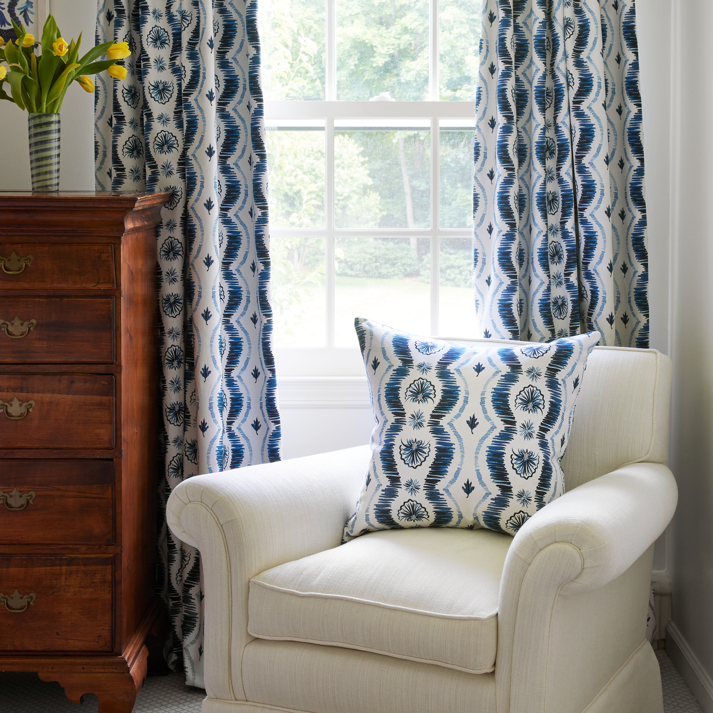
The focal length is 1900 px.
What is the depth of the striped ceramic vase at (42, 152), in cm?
485.9
